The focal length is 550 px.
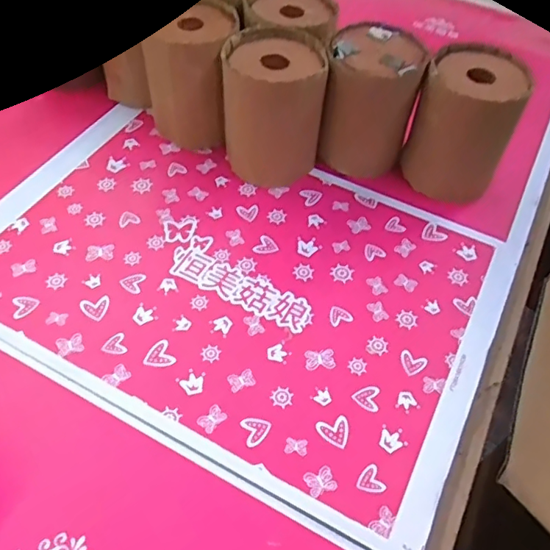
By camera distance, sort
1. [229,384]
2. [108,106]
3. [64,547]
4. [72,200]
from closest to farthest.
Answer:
[64,547]
[229,384]
[72,200]
[108,106]

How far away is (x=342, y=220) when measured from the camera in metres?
0.48

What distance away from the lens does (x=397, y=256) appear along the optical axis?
0.46 metres

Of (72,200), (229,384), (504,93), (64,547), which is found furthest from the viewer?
(72,200)

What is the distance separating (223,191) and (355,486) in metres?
0.27

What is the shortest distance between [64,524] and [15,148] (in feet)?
1.13

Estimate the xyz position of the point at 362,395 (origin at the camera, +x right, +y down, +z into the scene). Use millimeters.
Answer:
(61, 84, 381)

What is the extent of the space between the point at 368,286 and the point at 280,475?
167 mm

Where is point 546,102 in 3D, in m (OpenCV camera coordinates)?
(0.311, -0.197, 0.626)

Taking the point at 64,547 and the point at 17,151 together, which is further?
the point at 17,151

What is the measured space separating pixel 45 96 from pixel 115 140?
104mm

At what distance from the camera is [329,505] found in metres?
0.33

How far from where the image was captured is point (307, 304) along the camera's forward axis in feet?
1.39

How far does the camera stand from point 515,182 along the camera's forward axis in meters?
0.53

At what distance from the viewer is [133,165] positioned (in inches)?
19.94

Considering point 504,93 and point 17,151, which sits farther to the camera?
point 17,151

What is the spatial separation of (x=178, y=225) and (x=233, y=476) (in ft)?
0.71

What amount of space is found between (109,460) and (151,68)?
1.078 ft

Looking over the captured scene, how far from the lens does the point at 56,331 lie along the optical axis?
39.9cm

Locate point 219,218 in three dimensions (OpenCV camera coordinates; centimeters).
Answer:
(-4.8, -4.9, 47.2)

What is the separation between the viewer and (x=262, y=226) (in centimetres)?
47.0

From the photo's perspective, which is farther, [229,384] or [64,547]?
[229,384]

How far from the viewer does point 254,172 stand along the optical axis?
0.49m
